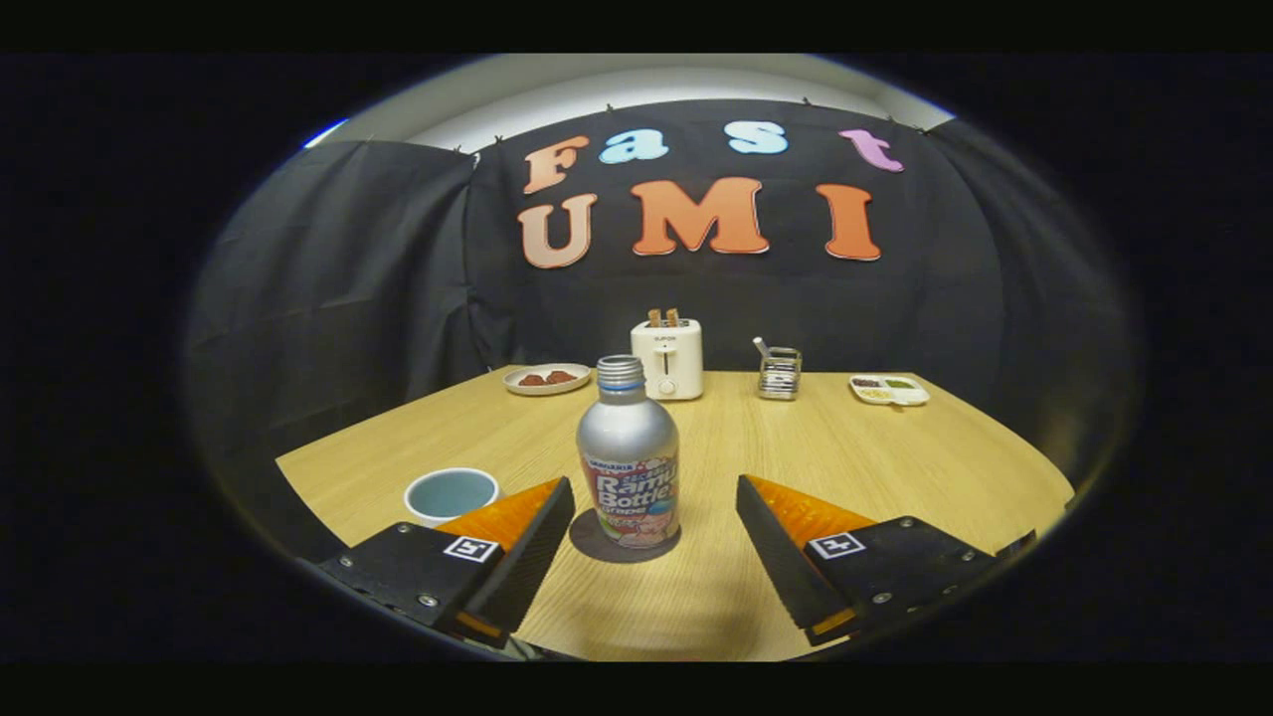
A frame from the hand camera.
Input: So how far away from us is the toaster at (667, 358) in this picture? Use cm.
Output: Looks like 65.9 cm.
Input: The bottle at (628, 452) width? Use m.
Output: My estimate is 0.068 m.
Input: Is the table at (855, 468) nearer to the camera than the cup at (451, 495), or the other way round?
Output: The cup is closest.
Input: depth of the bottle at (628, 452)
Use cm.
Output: It's 19.8 cm away.
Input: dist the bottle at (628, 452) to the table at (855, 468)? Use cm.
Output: About 31.9 cm apart.
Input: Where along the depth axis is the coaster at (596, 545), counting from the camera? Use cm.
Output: Maybe 24.7 cm.
